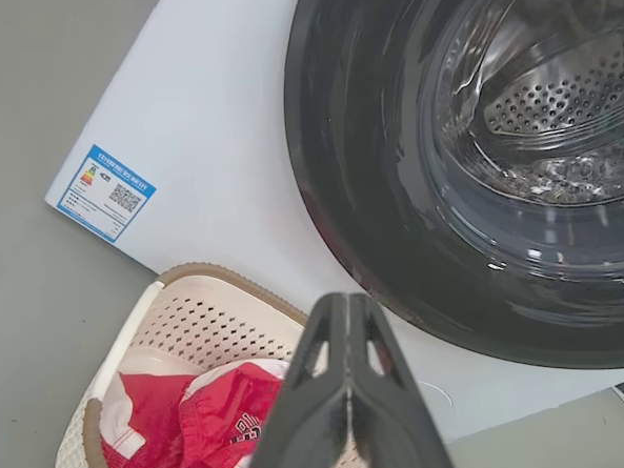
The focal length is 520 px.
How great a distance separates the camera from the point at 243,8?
1.241 feet

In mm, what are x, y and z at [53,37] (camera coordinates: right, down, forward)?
(-352, -268, 719)

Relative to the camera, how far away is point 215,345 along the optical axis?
1.820 feet

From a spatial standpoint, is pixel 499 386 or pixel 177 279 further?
pixel 499 386

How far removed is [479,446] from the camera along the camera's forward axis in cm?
84.3

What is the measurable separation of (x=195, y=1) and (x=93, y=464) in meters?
0.33

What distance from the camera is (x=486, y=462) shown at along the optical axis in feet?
2.74

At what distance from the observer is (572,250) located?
461mm

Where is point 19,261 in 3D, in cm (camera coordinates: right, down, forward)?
(-29.3, 2.7, 53.6)

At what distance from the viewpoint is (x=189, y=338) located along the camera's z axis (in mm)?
547

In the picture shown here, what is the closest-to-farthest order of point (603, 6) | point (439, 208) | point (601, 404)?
point (603, 6), point (439, 208), point (601, 404)

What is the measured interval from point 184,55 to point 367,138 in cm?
16.0

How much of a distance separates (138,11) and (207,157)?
0.52 metres

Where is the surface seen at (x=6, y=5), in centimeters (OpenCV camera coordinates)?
(-40.1, -30.1, 69.5)

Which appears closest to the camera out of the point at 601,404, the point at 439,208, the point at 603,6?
the point at 603,6

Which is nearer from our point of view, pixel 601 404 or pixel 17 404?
pixel 17 404

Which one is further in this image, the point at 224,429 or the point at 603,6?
the point at 224,429

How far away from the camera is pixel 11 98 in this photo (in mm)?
627

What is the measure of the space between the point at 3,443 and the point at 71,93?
43.7 cm

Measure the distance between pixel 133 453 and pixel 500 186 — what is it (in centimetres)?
38.8

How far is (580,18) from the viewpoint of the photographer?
35.5 cm

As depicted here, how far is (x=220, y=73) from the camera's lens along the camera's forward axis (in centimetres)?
41.8

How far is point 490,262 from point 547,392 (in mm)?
245
